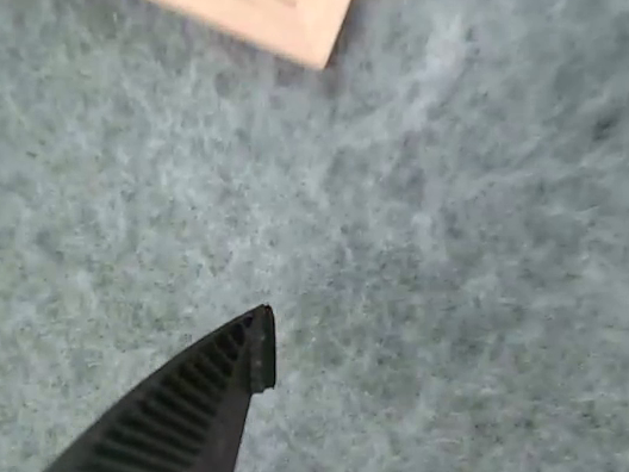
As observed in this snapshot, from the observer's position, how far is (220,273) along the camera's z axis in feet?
0.449

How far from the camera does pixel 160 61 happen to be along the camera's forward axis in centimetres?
12.4

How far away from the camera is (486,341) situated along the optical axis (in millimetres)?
148

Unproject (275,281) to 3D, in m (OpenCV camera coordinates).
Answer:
(-0.010, 0.012, 0.139)

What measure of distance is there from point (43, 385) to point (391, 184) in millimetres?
103

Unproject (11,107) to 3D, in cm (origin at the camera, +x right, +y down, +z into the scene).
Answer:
(-6.9, -2.9, 12.3)

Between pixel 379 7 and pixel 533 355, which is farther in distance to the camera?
pixel 533 355

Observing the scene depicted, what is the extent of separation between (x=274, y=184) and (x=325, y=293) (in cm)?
3.2

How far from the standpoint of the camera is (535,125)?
0.136 m

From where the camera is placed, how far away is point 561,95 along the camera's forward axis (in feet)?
0.441

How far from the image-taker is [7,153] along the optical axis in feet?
0.410

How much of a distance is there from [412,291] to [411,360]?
2.0 cm

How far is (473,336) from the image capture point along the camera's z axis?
5.81 inches

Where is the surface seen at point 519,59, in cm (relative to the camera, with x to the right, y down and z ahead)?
(5.0, -4.3, 13.1)

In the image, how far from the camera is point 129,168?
12.8 cm

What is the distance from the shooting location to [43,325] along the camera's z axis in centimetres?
13.5

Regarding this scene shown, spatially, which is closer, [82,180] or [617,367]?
[82,180]

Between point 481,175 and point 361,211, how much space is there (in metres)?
0.032

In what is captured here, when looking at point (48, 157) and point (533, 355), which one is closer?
point (48, 157)

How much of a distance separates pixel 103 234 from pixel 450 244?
0.288 ft

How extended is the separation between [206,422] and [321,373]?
0.188 feet
